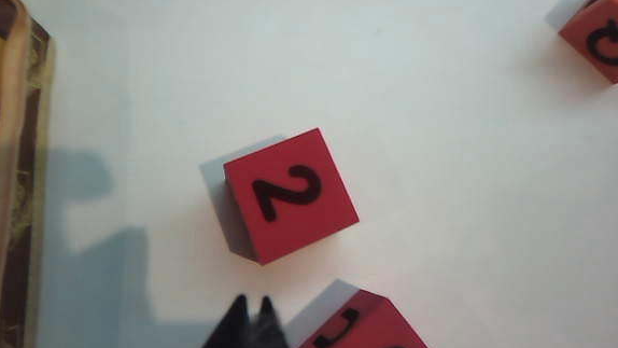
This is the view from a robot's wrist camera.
Query: If a crop mistakenly cut the orange block seen at (600, 31) out of the photo, which half was removed, left or right? Return JSON.
Result: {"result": "right"}
Query: Which border of the frame, left or right, lies furthest from the orange block seen at (600, 31)? Return JSON.
Result: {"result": "left"}
